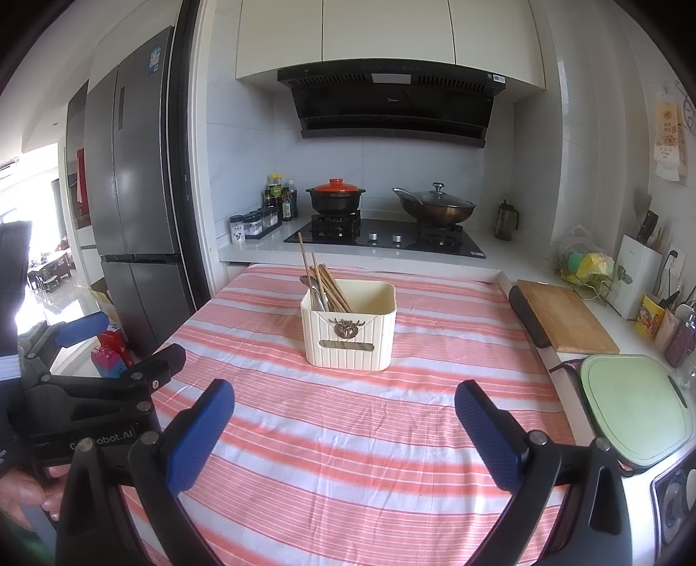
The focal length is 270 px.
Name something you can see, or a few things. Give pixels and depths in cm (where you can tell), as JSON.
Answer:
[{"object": "wooden cutting board", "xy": [563, 320], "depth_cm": 46.9}, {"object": "metal spoon", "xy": [304, 278], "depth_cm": 52.7}, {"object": "pale green board", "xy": [637, 409]}]

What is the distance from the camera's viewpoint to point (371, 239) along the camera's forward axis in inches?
37.78

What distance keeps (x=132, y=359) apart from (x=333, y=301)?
1.77m

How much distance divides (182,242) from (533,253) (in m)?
1.41

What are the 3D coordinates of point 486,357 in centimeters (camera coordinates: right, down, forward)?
(30.2, 11.8, 49.8)

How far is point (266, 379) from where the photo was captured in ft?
1.51

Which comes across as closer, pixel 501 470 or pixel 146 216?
pixel 501 470

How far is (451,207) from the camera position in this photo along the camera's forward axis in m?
0.88

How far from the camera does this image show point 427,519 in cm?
23.9

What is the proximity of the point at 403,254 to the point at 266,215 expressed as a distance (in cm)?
63.3

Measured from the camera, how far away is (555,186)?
676 mm

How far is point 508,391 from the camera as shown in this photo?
41.1 cm

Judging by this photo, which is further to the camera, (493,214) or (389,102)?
(493,214)

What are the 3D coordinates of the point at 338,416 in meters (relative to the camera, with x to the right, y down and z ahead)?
(-0.008, 0.182, 0.394)

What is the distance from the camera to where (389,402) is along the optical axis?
1.371ft

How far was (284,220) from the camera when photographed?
4.280ft

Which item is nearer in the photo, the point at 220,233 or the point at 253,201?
the point at 220,233

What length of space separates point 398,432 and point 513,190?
126.8cm
